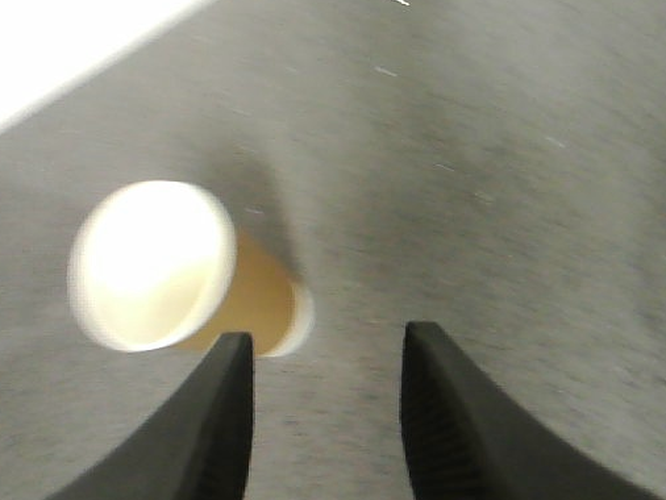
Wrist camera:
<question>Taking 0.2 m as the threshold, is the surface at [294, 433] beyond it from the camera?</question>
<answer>Yes.</answer>
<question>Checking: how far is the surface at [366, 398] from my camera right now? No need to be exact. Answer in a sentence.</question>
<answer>The surface at [366, 398] is at a depth of 0.40 m.</answer>
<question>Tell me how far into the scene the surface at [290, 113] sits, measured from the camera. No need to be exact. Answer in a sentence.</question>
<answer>The depth of the surface at [290, 113] is 0.47 m.</answer>
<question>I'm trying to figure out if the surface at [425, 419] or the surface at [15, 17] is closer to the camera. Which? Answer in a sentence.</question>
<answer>Between the surface at [425, 419] and the surface at [15, 17], the one more in the foreground is the surface at [425, 419].</answer>
